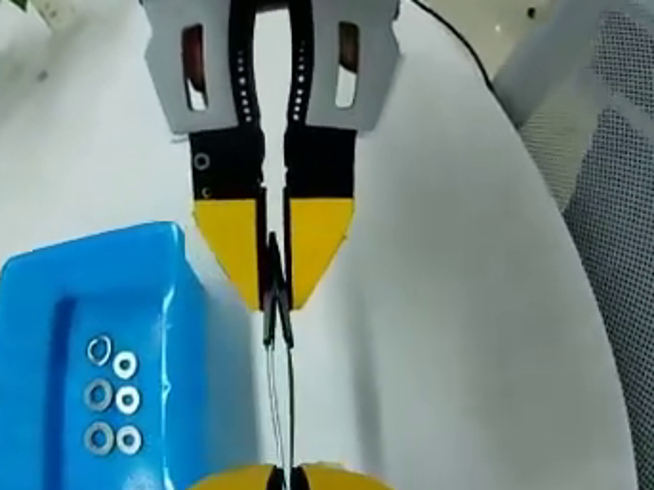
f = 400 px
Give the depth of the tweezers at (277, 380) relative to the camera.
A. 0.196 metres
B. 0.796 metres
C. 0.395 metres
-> A.
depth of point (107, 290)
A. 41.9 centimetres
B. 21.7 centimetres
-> B.
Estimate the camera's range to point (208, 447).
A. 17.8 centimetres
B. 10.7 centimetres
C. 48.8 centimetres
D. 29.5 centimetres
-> A.
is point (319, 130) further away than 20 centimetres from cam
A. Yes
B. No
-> B.
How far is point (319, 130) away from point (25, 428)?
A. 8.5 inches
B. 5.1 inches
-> A.
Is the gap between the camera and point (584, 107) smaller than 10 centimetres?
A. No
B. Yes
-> A.
